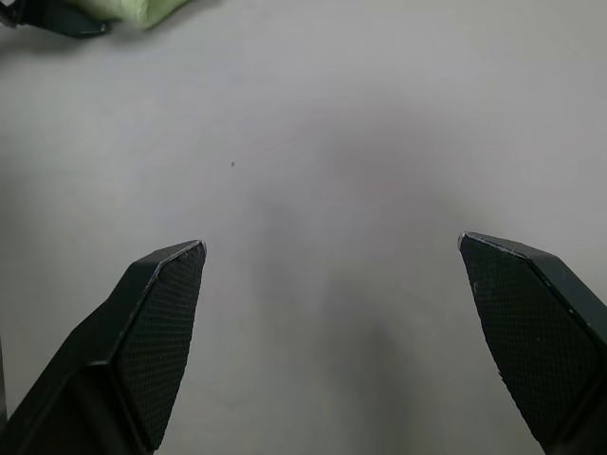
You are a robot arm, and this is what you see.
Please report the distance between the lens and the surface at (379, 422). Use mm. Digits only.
113
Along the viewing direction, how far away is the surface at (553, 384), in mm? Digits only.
65
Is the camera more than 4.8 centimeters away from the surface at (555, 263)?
Yes
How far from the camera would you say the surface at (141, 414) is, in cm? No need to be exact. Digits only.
6
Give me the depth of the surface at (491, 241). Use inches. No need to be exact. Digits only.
4
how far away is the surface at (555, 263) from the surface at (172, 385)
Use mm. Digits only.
80
